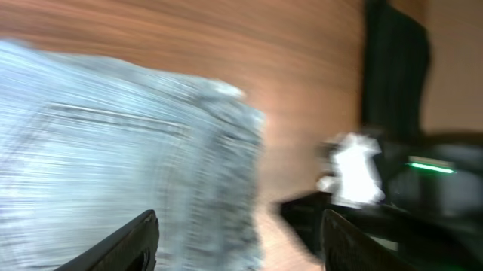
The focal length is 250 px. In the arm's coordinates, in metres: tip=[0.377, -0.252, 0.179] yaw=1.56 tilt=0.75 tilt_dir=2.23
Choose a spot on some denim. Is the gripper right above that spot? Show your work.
Denim: pixel (131, 138)
Spot straight below the gripper: (130, 164)
Offset right in the picture ≈ 0.001 m
Offset up in the picture ≈ 0.027 m
Picture right, in the arm's axes = (cos(yaw), sin(yaw)) = (cos(1.56), sin(1.56)) = (0.011, 1.000)
Picture up, in the arm's axes = (-sin(yaw), cos(yaw)) = (-1.000, 0.011)
Move = offset right * picture right + offset up * picture up = 0.001 * (0.011, 1.000) + 0.027 * (-1.000, 0.011) = (-0.027, 0.001) m
Goal = tip + move = (0.377, -0.252) + (-0.027, 0.001) = (0.350, -0.251) m
Length of the move = sqrt((-0.027)^2 + 0.001^2) = 0.027 m
Lined up (within 0.02 m)? 0.027 >= 0.02, so no
